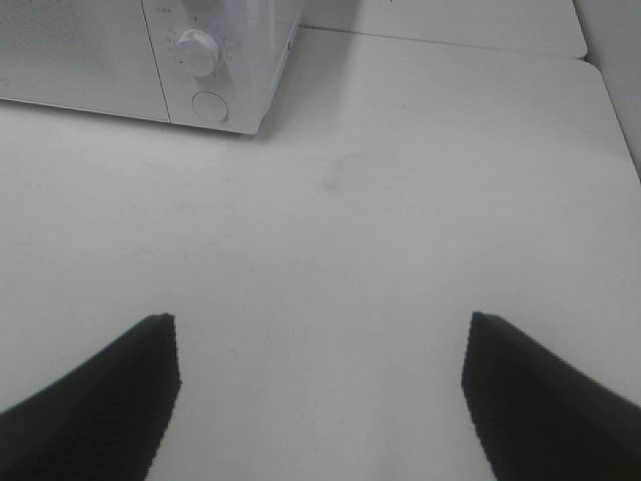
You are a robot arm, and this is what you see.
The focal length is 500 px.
The microwave at pixel (183,62) — depth? I need it in centimetres.
approximately 43.2 cm

Give me the width of the round button at pixel (210,105), please. I need it in centimetres.
approximately 3.4 cm

Straight-line distance, the round button at pixel (210,105) to the microwave at pixel (183,62)? I need it in centimetres.
approximately 5.8 cm

